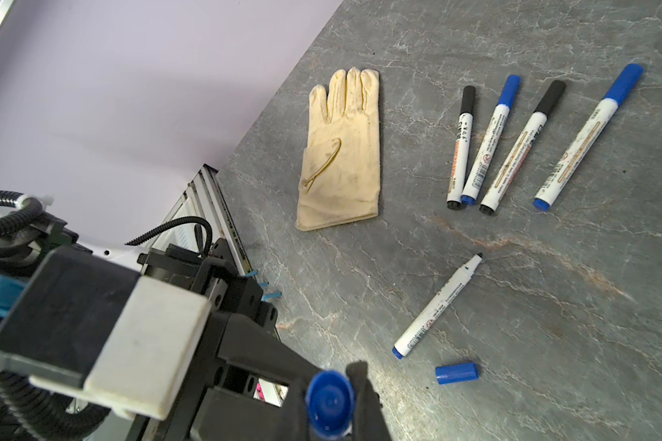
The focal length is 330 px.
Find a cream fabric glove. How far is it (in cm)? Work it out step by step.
Location: (342, 154)
Endpoints: (336, 225), (348, 70)
Span in the image = √((348 − 336)² + (225 − 70)²) = 155 px
Real span ≈ 23.4 cm
Depth = focal length × real span ÷ span in the image = 330 × 23.4 ÷ 155 = 49.8 cm
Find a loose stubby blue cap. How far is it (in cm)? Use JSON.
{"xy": [456, 372], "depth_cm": 28.8}
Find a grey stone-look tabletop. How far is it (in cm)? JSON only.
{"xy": [617, 334], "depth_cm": 24.3}
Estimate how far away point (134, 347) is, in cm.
8.9
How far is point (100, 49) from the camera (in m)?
0.543
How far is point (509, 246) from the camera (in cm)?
30.7
